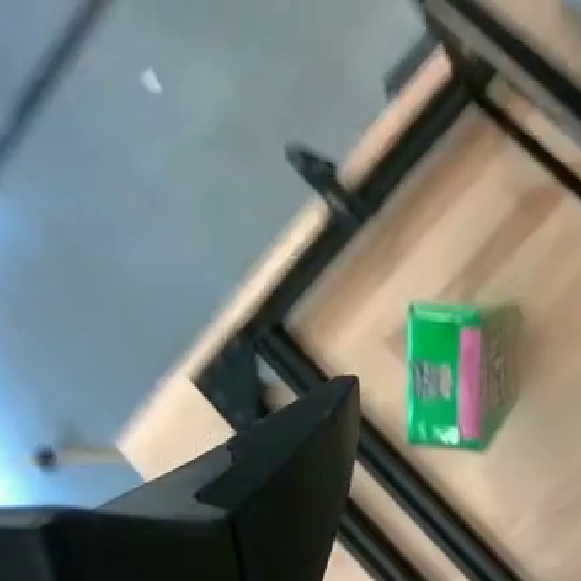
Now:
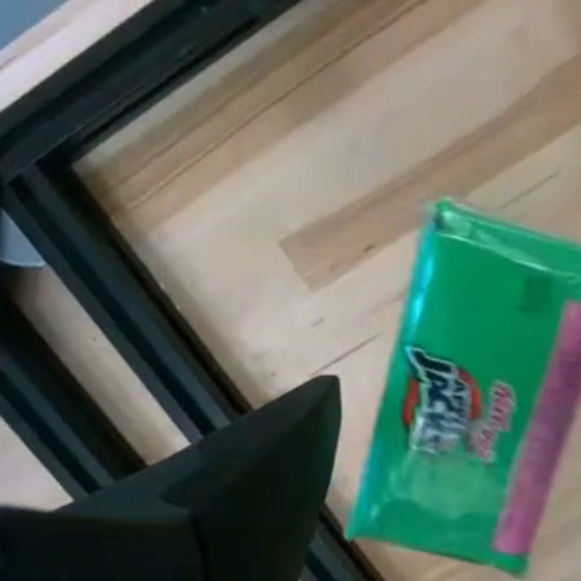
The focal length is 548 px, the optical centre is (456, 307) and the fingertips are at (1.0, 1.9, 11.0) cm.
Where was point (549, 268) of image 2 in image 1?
[450, 318]
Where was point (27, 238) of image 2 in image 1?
[271, 367]
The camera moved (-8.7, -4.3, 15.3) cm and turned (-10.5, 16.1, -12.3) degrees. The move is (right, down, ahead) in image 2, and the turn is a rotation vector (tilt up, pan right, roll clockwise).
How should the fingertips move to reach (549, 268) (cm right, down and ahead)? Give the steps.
Match in image 1: (450, 318)
Lens distortion: small
Without the rotation = (450, 318) rotated by (10.5, -16.1, 12.3) degrees = (300, 196)
Disparity in x = 300 - 549 = -249 px
Pixels from centre = 300 - 456 = -156 px
Depth = (focal length × move right - pixels from centre × move ahead) / disparity = (548 × (-8.7) - (-156) × 15.3) / (-249) = (-4767.6 - (-2386.8)) / (-249) = -2380.8 / (-249) = 9.6 cm
Right of the camera = (x - centre x) × depth / focal length = (549 - 456) × 9.6 / 548 = 1.6 cm
Down from the camera = (y - centre y) × depth / focal length = (268 - 307) × 9.6 / 548 = -0.7 cm
Offset = (right, down, depth) - fingertips = (1.6, -0.7, 9.6) - (1.0, 1.9, 11.0) = (0.6, -2.6, -1.4) cm
Would closing now pinch that exact spot? no
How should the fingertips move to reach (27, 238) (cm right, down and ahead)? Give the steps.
Match in image 1: (271, 367)
Lens distortion: too large to triangulate
Estimated depth ≈ 20.4 cm
Right of the camera ≈ -16.2 cm
Down from the camera ≈ -2.6 cm
Offset = (right, down, depth) - fingertips = (-16.2, -2.6, 20.4) - (1.0, 1.9, 11.0) = (-17.2, -4.5, 9.4) cm
Would closing now pinch that exact spot? no
